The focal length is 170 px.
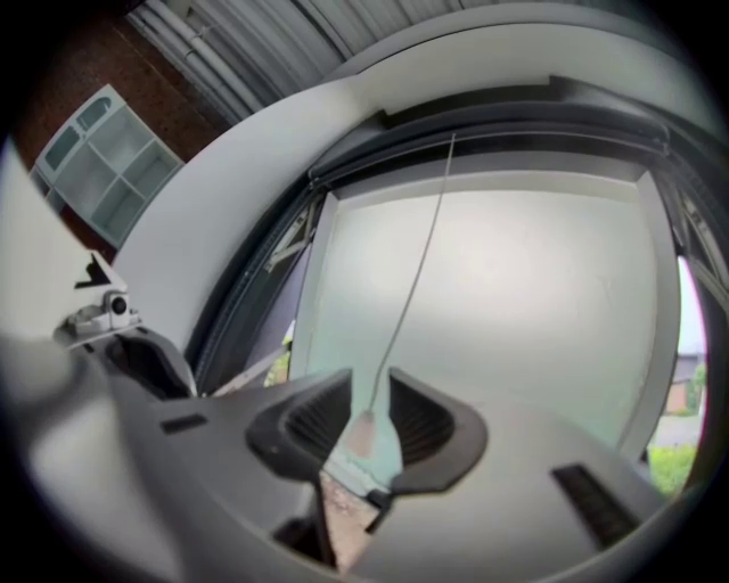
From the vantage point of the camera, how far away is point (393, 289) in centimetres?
35.6

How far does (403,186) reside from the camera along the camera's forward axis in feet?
1.224

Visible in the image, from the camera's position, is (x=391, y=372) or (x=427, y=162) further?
(x=427, y=162)

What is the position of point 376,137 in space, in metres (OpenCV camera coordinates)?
(0.019, -0.333, 0.308)

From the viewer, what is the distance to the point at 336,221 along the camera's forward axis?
512mm

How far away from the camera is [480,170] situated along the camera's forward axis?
26.1cm

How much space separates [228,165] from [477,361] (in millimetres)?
700

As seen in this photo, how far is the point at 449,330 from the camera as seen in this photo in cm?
27.8

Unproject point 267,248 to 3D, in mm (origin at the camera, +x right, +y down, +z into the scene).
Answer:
(-247, -94, 381)

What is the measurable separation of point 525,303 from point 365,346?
1.051 feet

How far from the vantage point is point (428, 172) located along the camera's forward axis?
12.31 inches

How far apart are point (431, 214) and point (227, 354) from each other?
22.44 inches

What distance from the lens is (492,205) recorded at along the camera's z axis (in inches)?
10.22

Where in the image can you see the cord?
(422, 262)

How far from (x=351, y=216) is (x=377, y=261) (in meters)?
0.180

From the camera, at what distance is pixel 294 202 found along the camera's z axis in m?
0.432

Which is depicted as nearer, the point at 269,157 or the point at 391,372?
the point at 391,372

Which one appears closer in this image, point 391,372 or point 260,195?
point 391,372
